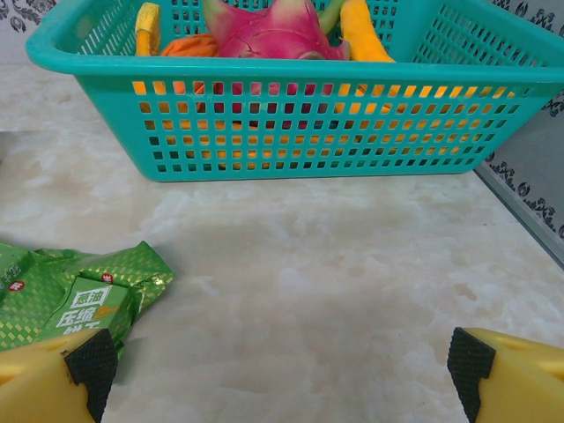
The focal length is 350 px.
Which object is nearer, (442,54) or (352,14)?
(352,14)

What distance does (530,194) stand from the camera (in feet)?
1.138

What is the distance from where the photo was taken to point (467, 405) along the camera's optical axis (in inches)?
3.40

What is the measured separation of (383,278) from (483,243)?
87 mm

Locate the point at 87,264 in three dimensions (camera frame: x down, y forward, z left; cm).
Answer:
(2.7, 18.8, 10.6)

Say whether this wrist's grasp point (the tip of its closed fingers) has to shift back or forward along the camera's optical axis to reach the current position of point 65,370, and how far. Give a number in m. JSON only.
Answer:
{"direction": "back", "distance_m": 0.020}

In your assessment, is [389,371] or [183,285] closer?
[389,371]

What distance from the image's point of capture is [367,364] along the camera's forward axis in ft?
0.582

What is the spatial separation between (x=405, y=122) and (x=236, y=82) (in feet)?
0.401

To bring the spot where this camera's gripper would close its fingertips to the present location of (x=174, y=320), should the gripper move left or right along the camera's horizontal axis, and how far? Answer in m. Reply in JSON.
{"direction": "left", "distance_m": 0.058}

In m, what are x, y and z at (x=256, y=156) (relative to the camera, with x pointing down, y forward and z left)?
(-0.042, 0.248, 0.018)

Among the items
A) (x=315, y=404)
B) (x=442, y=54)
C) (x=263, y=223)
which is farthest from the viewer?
(x=442, y=54)

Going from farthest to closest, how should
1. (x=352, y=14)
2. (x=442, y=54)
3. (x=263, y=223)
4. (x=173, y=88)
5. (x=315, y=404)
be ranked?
(x=442, y=54) > (x=352, y=14) > (x=263, y=223) > (x=173, y=88) > (x=315, y=404)

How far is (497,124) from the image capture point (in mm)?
251

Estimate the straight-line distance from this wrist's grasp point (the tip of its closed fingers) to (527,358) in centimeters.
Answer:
5.5

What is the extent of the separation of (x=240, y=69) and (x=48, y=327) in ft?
0.507

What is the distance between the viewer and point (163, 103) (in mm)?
197

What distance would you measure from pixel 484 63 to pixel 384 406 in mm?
300

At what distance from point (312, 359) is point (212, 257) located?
0.283 ft

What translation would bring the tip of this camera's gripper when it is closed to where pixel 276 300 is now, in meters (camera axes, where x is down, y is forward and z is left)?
(0.014, 0.107, 0.004)

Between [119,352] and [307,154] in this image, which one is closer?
[119,352]

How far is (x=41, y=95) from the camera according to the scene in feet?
1.123

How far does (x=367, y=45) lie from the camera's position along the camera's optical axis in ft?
0.990

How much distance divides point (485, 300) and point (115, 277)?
8.45 inches

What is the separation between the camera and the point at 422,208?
26.7 centimetres

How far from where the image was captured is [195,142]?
22.8 cm

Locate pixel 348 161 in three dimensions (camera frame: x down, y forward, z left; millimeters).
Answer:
(-42, 274, -52)
